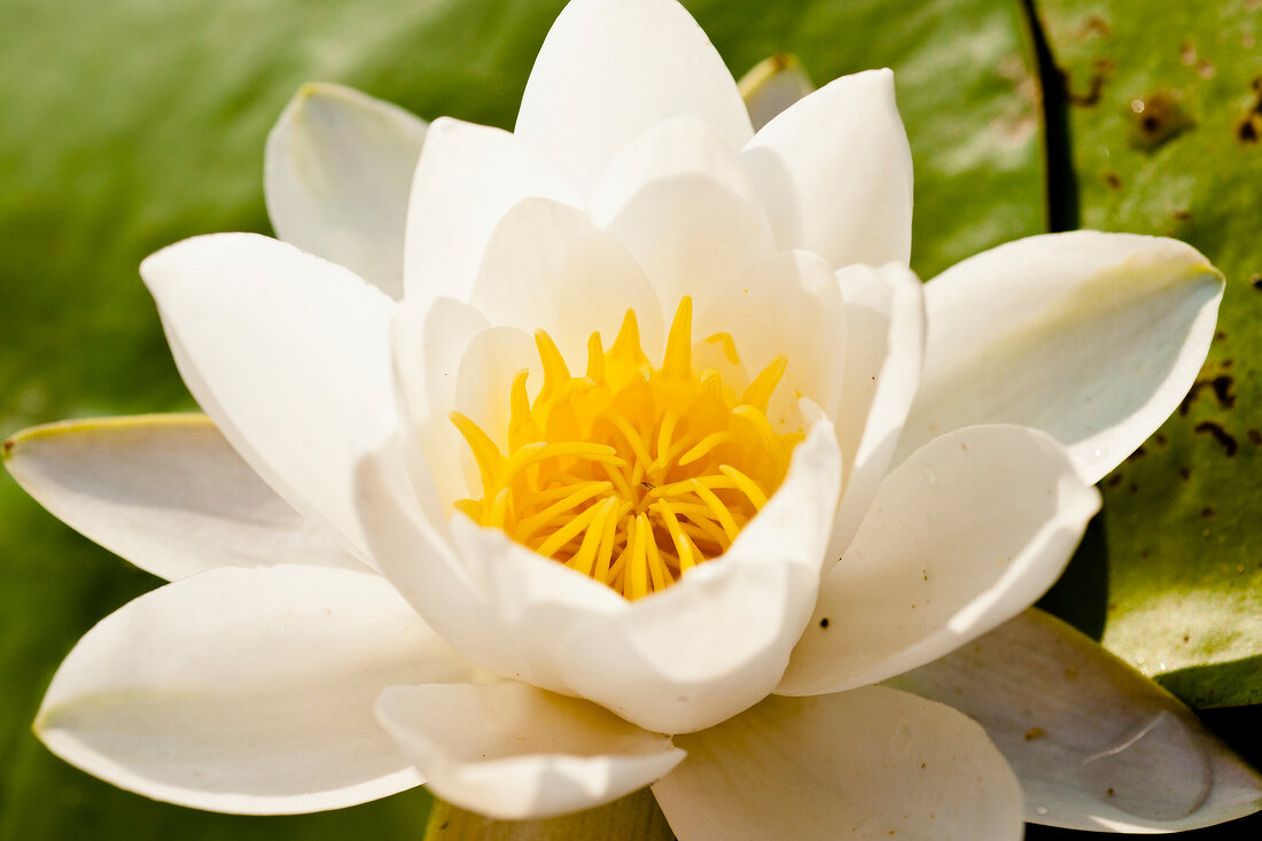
> What's the actual width across the outer white petal @ (248, 691) (metres)?
0.022 metres
> Distance of the outer white petal @ (248, 691) from the lens (metres)?
0.131 metres
> To pick up the yellow pistil disc, how wide is it across (metres)?
0.035 metres
